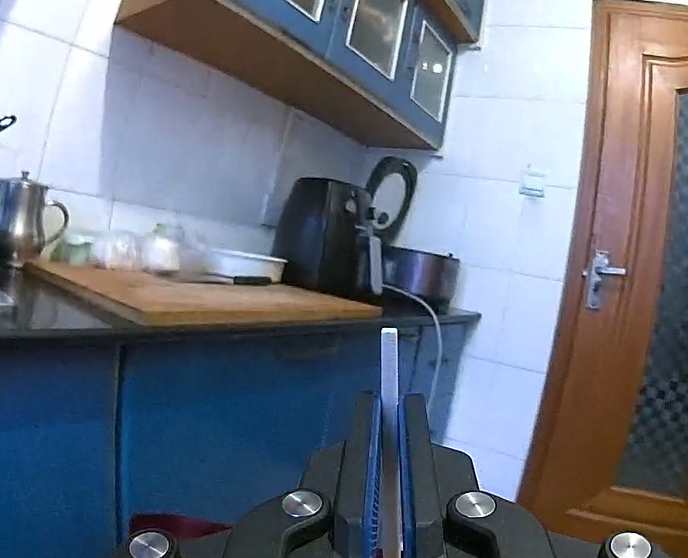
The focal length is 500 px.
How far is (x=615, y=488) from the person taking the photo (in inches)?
50.50

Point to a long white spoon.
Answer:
(391, 483)

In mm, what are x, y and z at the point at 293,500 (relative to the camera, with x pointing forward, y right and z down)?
(80, -9, 39)

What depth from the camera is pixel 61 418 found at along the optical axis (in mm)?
469

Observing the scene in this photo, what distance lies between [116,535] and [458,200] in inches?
56.20

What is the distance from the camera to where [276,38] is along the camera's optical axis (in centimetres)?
93.2

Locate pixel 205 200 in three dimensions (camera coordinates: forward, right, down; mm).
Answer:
(1237, -359, -202)

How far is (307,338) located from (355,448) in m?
0.75

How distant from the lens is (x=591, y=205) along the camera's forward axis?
138.1 cm

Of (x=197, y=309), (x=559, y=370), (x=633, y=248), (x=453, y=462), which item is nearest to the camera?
(x=453, y=462)

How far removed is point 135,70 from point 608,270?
1374mm

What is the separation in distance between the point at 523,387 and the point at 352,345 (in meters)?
0.78

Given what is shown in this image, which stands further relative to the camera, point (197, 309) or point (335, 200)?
point (335, 200)

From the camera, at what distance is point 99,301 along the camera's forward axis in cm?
58.6

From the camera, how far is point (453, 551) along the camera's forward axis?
2.75 inches

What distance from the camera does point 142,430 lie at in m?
0.57

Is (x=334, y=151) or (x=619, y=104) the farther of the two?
(x=334, y=151)

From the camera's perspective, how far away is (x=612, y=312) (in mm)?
1329
